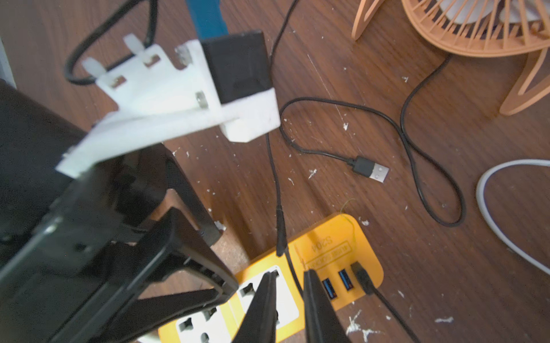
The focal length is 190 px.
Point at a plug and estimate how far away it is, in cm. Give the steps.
Pixel: (365, 167)
Edge pixels: (350, 161), (386, 176)
Apparent span = sqrt((386 - 350)^2 + (176 - 161)^2) = 39 px
Physical span ≈ 3.1 cm
Depth = focal length * physical span / apparent span = 190 * 3.1 / 39 = 15.1 cm
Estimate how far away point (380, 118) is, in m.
0.169
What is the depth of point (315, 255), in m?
0.132
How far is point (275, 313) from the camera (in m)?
0.097
